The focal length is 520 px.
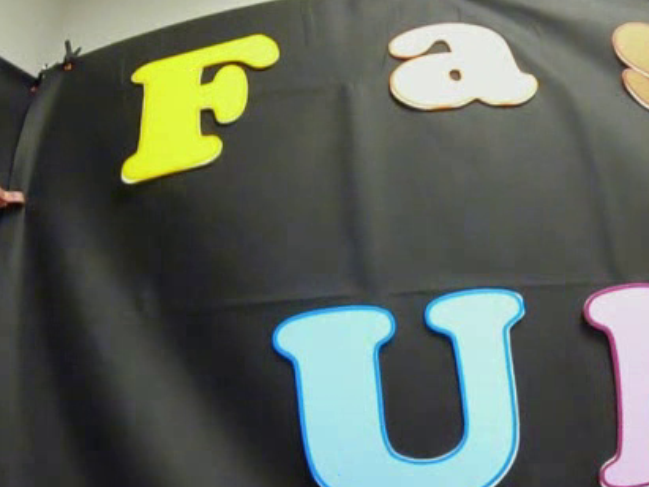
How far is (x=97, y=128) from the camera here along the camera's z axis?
3.114 ft

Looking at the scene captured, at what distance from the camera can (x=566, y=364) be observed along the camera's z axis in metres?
0.556

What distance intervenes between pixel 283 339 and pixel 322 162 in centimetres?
31.3

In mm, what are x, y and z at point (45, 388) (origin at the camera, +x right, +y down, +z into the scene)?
(-465, 239, 707)

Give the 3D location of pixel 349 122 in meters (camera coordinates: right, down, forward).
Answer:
(0.038, -0.222, 0.788)

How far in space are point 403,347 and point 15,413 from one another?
0.636 m

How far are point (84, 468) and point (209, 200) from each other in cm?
51.2

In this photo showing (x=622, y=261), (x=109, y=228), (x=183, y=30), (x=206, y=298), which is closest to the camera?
(x=622, y=261)

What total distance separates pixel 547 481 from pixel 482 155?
1.688ft

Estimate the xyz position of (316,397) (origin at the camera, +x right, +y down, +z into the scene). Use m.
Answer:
(-0.011, 0.219, 0.607)

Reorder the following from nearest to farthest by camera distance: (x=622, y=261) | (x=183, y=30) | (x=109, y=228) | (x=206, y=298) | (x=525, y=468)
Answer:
(x=525, y=468) < (x=622, y=261) < (x=206, y=298) < (x=109, y=228) < (x=183, y=30)

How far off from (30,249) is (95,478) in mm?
492

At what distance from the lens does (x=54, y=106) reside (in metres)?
1.019

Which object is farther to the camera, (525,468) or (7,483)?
(7,483)

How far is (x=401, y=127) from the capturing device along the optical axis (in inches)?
30.14

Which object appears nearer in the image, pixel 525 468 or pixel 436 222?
pixel 525 468

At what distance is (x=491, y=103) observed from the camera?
2.427 ft

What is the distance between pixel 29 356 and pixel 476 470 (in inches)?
28.72

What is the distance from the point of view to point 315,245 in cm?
70.9

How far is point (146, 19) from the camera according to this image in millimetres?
1070

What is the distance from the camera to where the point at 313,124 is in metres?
0.809

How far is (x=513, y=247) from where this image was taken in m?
0.641
